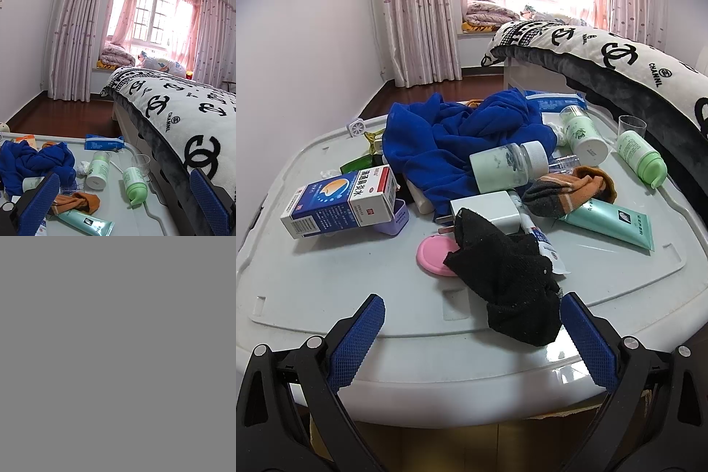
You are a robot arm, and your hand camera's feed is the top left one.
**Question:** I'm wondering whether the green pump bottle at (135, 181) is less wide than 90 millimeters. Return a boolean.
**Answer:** true

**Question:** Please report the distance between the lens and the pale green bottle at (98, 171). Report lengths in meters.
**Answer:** 0.341 meters

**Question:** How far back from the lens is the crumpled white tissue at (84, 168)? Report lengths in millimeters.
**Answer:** 374 millimeters

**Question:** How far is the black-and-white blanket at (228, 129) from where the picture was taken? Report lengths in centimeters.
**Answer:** 31.2 centimeters

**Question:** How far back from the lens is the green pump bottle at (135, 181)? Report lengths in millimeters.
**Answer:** 328 millimeters

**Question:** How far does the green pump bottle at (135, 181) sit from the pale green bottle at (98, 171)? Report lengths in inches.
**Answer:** 3.2 inches

